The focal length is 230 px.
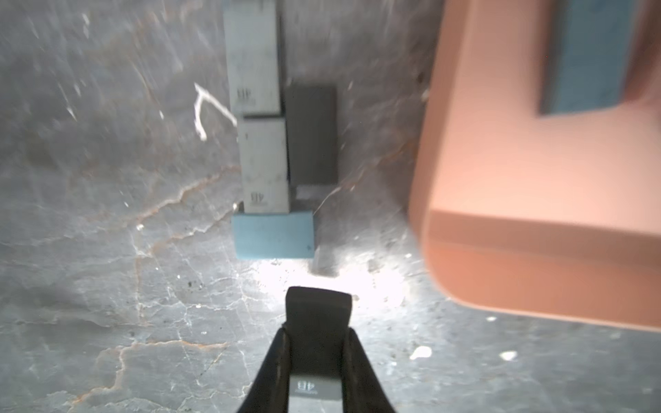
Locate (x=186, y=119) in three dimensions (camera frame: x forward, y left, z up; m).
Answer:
(0.125, 0.071, 0.044)

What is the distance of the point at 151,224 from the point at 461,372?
211 millimetres

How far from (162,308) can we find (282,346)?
4.52 inches

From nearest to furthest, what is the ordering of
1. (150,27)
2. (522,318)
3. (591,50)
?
(591,50) → (150,27) → (522,318)

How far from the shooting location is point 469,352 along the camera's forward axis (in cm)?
14.5

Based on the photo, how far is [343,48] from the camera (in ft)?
0.372

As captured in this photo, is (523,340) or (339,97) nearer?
(339,97)

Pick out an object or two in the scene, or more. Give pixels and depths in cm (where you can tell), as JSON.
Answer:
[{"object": "salmon-pink storage box", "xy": [536, 250], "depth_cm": 12.7}, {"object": "dark eraser", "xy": [318, 307]}, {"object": "light blue eraser", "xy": [273, 234], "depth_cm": 12.6}]

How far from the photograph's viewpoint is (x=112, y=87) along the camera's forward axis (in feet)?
0.403

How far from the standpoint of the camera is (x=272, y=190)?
4.77 inches

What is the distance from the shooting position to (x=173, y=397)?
167 millimetres

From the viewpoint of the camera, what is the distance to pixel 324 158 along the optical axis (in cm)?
11.6

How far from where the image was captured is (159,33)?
0.381ft

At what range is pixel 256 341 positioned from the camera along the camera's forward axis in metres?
0.152

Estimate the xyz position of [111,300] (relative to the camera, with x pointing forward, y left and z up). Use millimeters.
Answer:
(152, 136, -57)

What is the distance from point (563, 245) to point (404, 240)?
0.084 metres

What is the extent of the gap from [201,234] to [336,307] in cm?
9.3

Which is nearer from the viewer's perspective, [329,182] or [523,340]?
[329,182]
